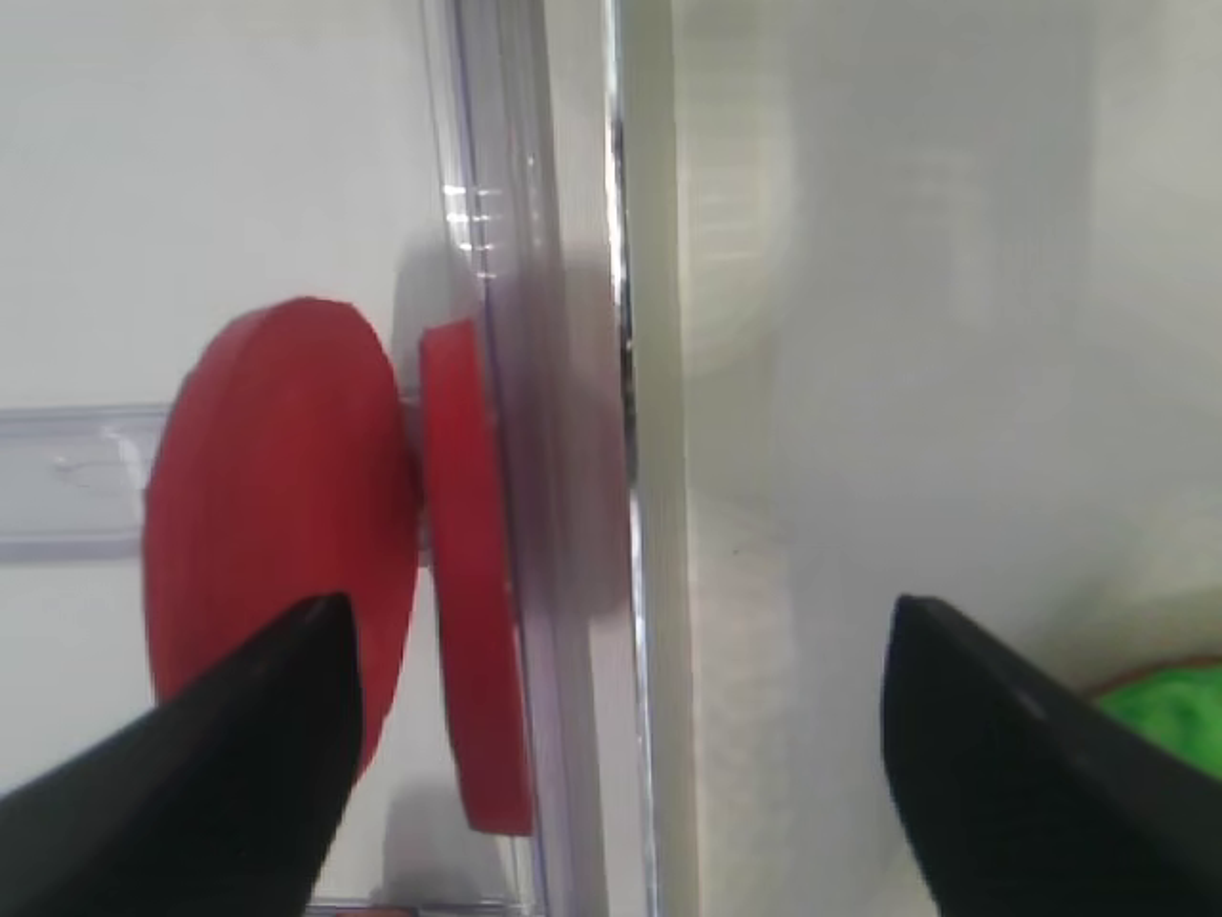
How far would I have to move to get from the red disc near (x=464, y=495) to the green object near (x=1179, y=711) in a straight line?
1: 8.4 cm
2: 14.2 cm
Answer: 2
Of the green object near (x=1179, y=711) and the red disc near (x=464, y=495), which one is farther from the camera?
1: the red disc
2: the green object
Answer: 2
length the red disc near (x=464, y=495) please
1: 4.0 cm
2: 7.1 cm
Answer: 2
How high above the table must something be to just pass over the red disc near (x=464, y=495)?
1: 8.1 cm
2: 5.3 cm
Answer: 1
